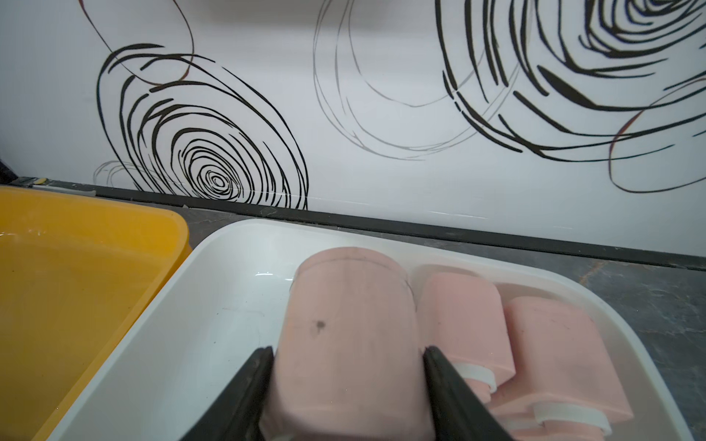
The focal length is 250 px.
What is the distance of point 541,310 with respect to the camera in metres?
0.173

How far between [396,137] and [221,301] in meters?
0.259

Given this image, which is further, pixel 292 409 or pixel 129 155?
pixel 129 155

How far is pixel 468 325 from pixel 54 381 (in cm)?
35.7

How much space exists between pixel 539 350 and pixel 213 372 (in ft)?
0.847

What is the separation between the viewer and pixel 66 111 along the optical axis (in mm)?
361

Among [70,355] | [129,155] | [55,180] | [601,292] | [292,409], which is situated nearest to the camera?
[292,409]

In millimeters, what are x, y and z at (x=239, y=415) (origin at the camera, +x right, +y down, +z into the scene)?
(-29, 50, 67)

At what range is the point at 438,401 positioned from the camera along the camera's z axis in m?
0.078

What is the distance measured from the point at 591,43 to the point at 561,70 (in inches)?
0.94

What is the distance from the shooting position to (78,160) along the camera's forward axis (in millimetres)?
418

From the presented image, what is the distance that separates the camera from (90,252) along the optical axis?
1.020 ft

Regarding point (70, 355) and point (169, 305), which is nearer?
point (169, 305)

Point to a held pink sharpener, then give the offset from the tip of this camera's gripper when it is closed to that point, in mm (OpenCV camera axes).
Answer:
(344, 304), offset (-1, -24, -13)

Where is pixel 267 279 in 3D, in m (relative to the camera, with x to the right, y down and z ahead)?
(-0.087, 0.063, 0.274)

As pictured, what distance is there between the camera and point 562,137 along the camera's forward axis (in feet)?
0.862

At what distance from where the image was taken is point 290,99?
0.292 m

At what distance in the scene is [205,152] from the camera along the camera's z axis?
36.3cm

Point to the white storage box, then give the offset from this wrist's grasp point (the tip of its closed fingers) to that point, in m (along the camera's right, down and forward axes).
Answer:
(228,236), offset (-0.116, -0.035, 0.148)
